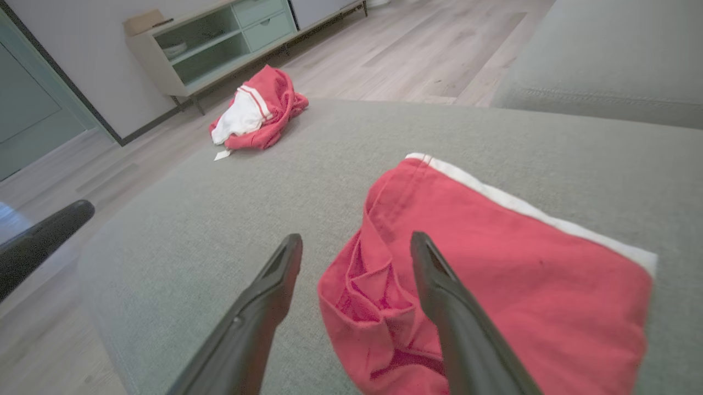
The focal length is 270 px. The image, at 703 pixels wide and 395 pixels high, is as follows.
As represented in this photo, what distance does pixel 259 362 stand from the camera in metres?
0.07

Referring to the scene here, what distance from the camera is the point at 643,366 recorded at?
0.13 m

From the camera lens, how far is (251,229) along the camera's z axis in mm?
287

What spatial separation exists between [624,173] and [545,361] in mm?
194

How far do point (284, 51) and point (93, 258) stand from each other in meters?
2.53

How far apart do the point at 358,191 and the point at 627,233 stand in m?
0.21

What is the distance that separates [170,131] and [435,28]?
1901 mm

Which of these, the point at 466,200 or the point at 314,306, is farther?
the point at 314,306

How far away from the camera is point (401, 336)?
12.3 cm

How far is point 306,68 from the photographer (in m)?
1.89

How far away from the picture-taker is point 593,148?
9.55 inches

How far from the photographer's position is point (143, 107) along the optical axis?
5.777ft

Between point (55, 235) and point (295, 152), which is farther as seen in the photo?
point (295, 152)

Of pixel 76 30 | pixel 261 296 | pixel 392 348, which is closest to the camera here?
pixel 261 296

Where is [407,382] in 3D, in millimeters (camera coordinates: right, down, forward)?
(24, 72, 118)

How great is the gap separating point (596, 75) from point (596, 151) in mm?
256

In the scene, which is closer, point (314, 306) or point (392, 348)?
point (392, 348)

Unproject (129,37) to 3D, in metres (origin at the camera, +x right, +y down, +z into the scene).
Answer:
(-1.338, -1.099, 1.547)

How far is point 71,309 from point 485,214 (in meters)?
1.23

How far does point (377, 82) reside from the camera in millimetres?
1443

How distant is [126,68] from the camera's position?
1618 millimetres

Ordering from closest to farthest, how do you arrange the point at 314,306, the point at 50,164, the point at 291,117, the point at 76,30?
the point at 314,306, the point at 291,117, the point at 76,30, the point at 50,164

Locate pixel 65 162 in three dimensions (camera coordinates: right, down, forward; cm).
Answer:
(-212.6, -43.1, 190.4)
